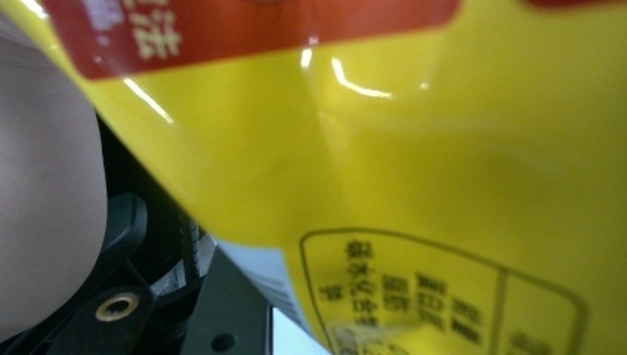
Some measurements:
Q: What's the camera depth reading for the point at (107,232) in cm? Digits only.
A: 27.7
Q: What's the straight distance from the point at (138,222) over to the point at (107,264) in cm? Digits only.
A: 4.1
Q: Distance of the point at (108,219) from the lens in cm? Digits only.
A: 29.0
Q: How much distance lies between the point at (107,232) and the point at (130,198), point to point in cm? Digits only.
A: 4.0
Q: How far into the scene is the point at (138,222), counting from the camera in cm? Digits only.
A: 28.6
Q: Report the depth value at the point at (111,274). (Unit: cm) Digits only.
A: 28.2
Q: What is the distance between the camera and the point at (130,198) in cm? Digits only.
A: 30.6
